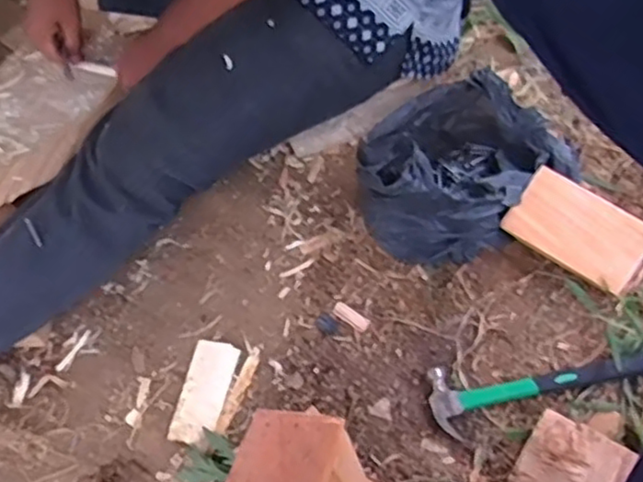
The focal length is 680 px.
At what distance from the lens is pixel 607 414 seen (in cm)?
75.1

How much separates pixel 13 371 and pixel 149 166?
340 mm

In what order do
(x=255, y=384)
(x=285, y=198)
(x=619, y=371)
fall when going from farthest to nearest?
(x=285, y=198) > (x=255, y=384) > (x=619, y=371)

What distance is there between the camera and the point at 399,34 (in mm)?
832

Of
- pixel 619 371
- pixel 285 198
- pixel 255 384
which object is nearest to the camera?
pixel 619 371

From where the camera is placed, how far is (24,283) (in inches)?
31.03

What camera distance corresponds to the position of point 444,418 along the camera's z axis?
799 mm

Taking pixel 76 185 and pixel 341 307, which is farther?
pixel 341 307

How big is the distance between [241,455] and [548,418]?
33.7 cm

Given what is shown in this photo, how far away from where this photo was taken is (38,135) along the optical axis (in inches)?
36.78

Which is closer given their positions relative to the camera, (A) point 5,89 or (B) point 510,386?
(B) point 510,386

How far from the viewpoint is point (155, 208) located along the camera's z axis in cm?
79.4

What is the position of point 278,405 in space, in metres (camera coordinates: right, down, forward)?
(-0.053, 0.202, 0.833)

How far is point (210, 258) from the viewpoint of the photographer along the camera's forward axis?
3.120 feet

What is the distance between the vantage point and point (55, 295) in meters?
0.804

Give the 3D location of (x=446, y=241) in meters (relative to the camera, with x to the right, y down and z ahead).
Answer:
(0.156, 0.001, 0.845)

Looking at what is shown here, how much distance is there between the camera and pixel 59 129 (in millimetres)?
942

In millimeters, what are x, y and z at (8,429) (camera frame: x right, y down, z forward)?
(-382, 230, 835)

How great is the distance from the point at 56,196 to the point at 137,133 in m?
0.116

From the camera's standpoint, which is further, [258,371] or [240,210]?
[240,210]

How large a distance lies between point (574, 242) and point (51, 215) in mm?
603

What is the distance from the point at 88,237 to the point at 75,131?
22.6 cm

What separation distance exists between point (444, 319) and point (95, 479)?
0.471 m
